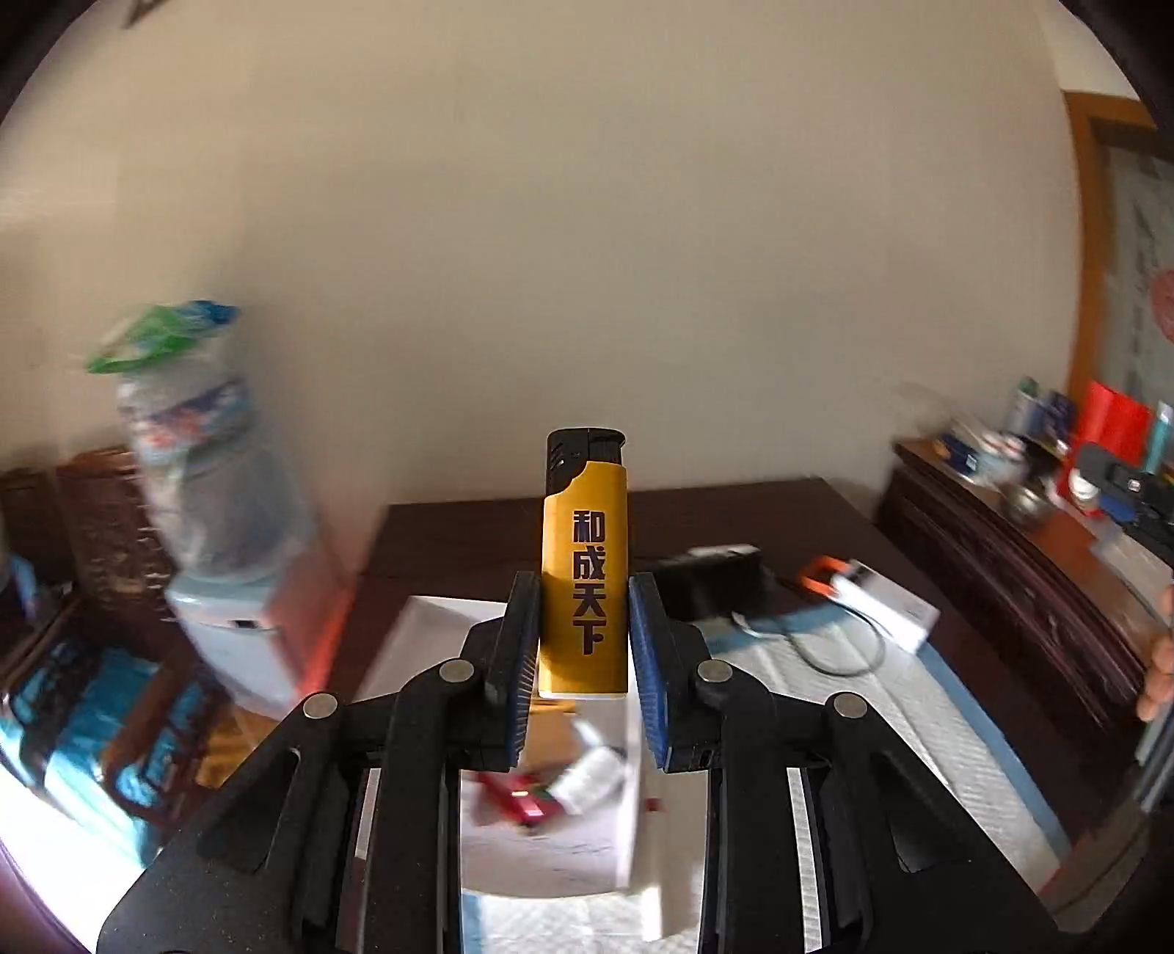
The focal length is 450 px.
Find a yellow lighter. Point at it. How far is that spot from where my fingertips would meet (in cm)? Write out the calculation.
Where the fingertips would meet: at (579, 598), depth ≈ 13.1 cm
Yellow lighter: at (587, 580), depth ≈ 11.7 cm
Forward = object depth - fingertip depth = 11.7 - 13.1 = -1.4 cm
Right of the fingertips ≈ 0.2 cm
Down from the fingertips ≈ -0.8 cm
Straight-line distance = √(forward² + right² + down²) = √((-1.4)² + 0.2² + (-0.8)²) = 1.6 cm
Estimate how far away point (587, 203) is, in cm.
58.8
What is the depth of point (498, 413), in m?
0.726
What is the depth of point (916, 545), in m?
0.806
